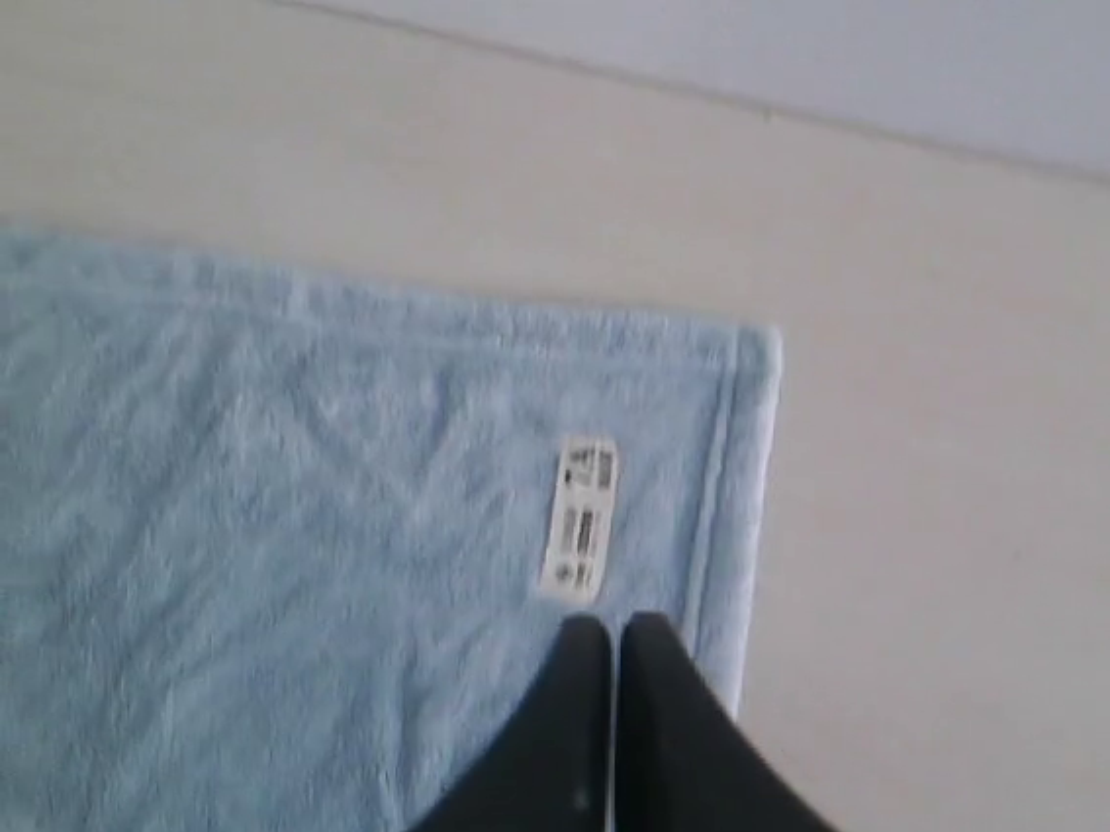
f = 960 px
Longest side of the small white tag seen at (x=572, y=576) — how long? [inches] about 2.3 inches
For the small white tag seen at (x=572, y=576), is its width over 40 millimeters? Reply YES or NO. NO
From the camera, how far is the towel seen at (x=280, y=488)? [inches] about 13.1 inches
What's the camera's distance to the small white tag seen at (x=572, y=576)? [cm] about 33.0 centimeters
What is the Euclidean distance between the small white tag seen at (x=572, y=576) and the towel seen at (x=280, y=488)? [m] about 0.105 meters
